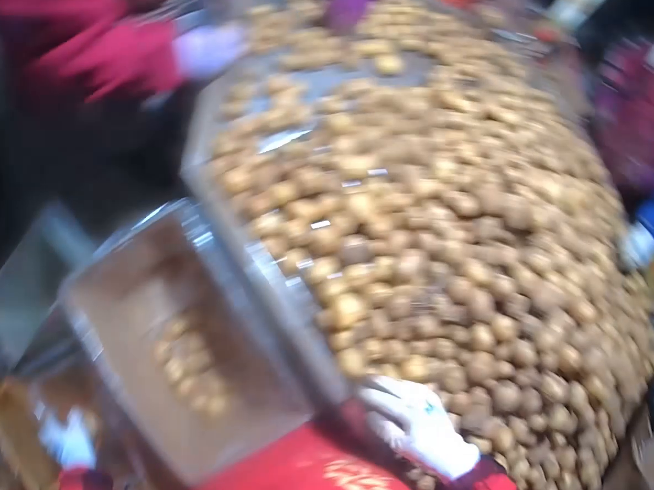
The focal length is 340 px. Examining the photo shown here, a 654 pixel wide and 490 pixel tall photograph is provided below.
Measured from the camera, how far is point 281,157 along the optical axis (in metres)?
0.568

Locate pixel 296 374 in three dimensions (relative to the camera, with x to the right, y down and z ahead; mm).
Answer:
(-44, 198, 494)

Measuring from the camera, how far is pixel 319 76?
2.084ft

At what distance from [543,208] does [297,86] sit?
49.1cm

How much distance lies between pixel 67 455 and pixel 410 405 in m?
0.516

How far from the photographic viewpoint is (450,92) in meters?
0.644

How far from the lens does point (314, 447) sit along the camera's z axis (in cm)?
41.0

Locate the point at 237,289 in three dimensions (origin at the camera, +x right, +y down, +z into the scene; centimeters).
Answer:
(-13.4, 6.5, 49.1)

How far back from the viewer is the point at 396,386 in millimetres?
407

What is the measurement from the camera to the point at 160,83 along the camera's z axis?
439 millimetres

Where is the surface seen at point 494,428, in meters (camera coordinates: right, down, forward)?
(0.296, 0.287, 0.459)

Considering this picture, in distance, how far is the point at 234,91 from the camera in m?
0.567

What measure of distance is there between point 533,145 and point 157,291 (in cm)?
85.2

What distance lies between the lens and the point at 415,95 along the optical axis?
2.099ft

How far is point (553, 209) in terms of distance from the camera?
487 millimetres

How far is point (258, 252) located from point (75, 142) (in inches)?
32.86
